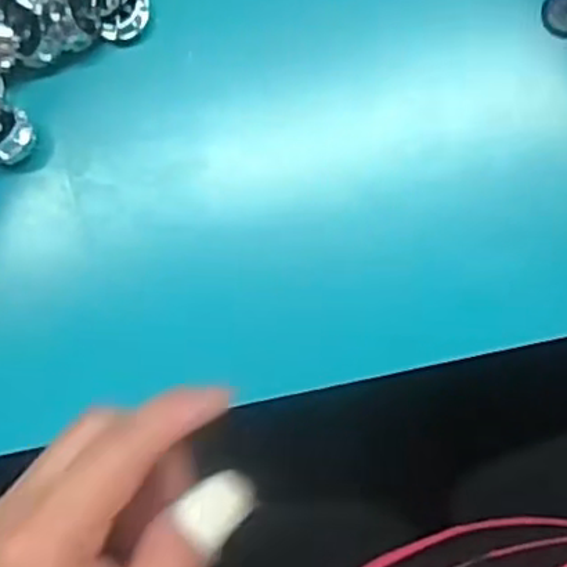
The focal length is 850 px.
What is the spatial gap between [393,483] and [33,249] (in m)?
0.27

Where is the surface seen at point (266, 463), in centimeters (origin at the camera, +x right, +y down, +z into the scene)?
(-1.1, 11.5, 54.7)

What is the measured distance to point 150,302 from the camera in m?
0.47

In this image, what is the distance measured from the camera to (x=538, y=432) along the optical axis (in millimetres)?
543

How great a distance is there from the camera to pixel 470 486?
55.1cm

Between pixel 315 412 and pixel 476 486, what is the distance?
0.11 m

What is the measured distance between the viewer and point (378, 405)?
55.7cm

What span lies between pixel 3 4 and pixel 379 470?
358 mm

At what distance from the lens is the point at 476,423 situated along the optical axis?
21.68 inches

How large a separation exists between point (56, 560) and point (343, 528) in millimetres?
326

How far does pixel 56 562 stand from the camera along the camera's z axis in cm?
25.7

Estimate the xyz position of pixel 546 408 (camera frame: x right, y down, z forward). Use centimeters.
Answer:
(16.7, 7.9, 54.1)

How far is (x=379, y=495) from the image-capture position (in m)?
0.56

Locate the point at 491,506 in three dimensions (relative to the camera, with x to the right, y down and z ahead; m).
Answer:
(0.133, 0.142, 0.547)

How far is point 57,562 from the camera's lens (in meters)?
0.26

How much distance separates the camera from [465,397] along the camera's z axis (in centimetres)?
55.2
